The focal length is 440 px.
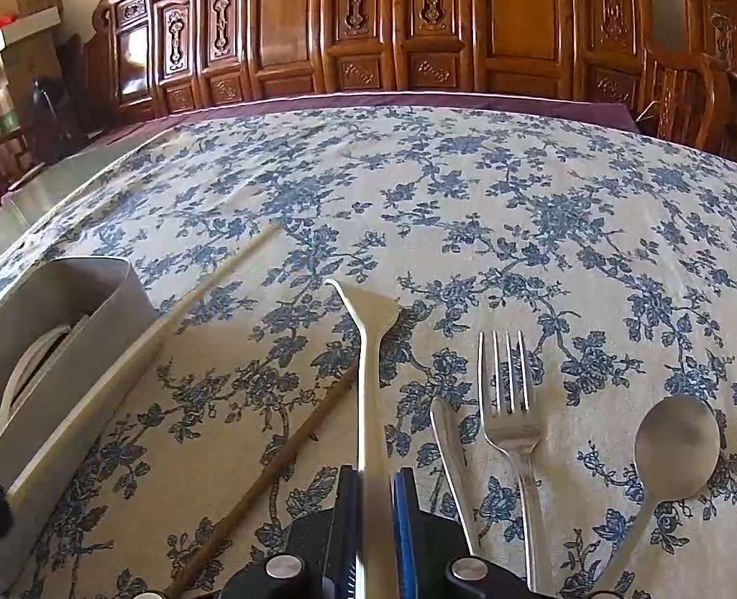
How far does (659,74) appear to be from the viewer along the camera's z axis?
744mm

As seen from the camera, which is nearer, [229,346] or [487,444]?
[487,444]

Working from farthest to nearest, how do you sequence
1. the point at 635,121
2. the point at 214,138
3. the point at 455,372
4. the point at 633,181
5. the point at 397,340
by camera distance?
the point at 635,121
the point at 214,138
the point at 633,181
the point at 397,340
the point at 455,372

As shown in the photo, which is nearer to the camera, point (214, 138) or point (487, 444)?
point (487, 444)

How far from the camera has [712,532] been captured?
12.5cm

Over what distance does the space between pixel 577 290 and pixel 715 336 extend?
96 millimetres

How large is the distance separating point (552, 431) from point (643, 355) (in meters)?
0.078

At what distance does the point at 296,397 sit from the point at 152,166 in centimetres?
50.6

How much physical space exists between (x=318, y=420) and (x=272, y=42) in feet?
4.560

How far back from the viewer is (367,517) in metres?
0.106

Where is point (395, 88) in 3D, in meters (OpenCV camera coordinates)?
(0.073, -0.615, 1.181)

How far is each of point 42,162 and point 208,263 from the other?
1704mm

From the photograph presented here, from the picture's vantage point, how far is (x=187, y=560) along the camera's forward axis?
14.9cm

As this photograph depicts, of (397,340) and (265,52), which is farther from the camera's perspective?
(265,52)

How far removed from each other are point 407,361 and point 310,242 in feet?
0.453

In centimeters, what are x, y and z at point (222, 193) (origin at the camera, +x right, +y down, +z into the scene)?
(-14.6, -11.0, 42.3)

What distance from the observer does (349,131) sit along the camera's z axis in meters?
0.525

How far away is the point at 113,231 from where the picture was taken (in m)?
0.405

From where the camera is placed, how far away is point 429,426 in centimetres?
19.0

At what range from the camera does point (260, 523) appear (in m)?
0.161

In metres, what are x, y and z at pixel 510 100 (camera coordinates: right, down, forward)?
(0.340, -0.503, 0.979)

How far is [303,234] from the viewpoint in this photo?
1.075 feet

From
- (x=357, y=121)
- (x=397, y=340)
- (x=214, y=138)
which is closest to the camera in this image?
(x=397, y=340)
